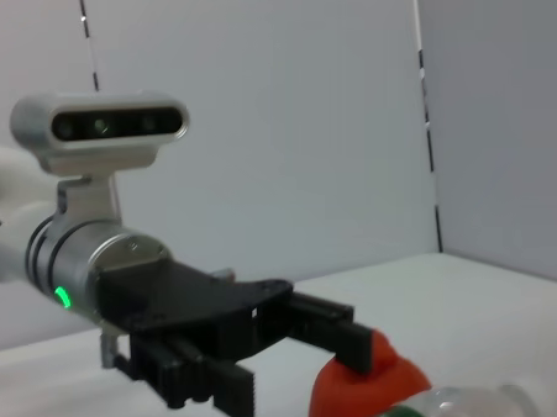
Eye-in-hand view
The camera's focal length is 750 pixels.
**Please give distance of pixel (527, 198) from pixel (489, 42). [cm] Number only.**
17.2

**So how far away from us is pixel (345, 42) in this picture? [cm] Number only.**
90.5

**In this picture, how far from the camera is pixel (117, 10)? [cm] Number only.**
82.4

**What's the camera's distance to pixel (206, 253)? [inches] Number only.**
35.2

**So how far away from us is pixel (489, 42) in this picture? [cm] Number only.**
80.3

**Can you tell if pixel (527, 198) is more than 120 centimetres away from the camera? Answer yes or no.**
no

